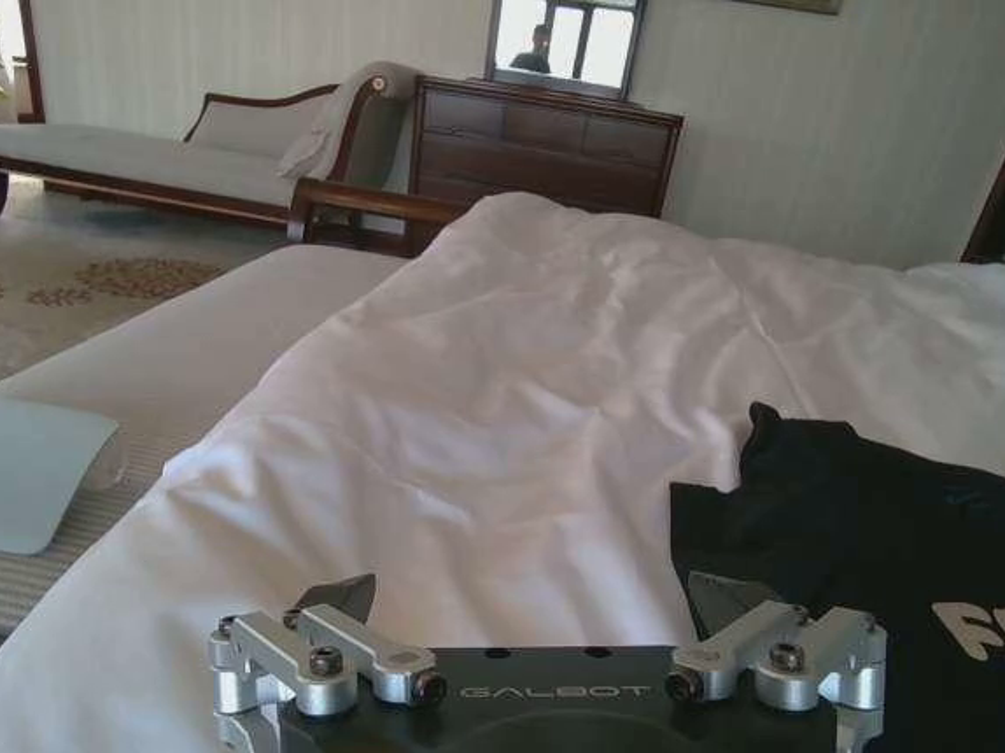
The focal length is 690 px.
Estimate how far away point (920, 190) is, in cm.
326.9
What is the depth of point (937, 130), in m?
3.160
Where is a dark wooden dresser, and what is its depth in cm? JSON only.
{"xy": [589, 153], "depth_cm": 296.2}
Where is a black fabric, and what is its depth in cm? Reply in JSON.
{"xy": [837, 517], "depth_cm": 43.7}
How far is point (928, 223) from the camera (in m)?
3.319
